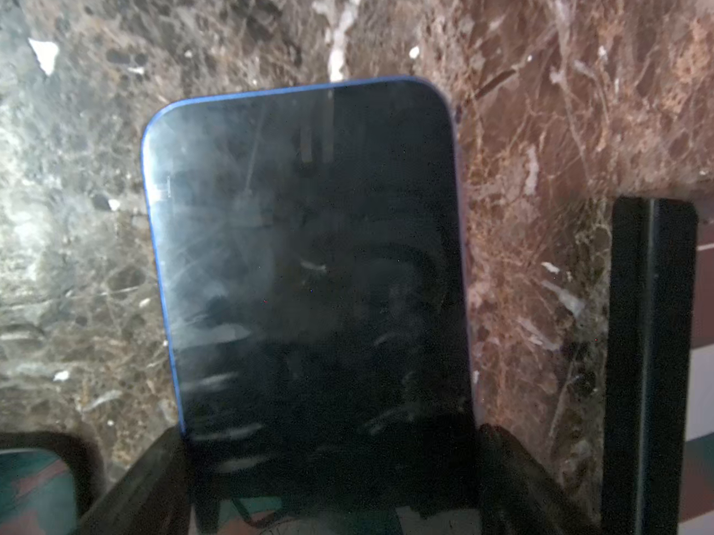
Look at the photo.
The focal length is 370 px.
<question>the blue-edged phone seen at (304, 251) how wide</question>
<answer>7.0cm</answer>
